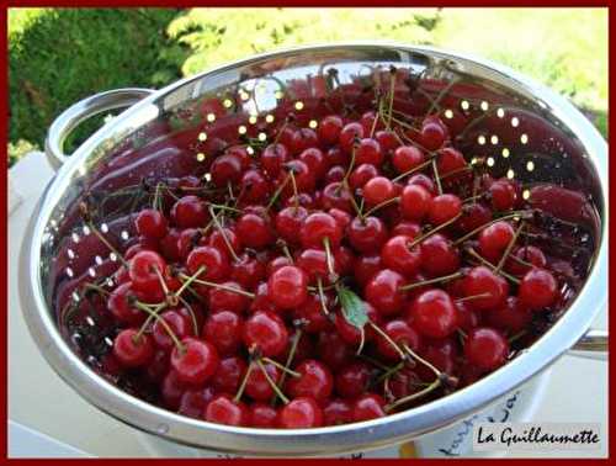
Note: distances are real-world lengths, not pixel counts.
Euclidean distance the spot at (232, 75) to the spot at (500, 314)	19 centimeters
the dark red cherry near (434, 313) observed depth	48 centimeters
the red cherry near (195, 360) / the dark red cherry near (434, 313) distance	10 centimeters
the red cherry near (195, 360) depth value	47 centimeters
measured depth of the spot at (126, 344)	50 centimeters
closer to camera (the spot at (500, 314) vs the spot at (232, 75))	the spot at (500, 314)
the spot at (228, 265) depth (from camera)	52 centimeters
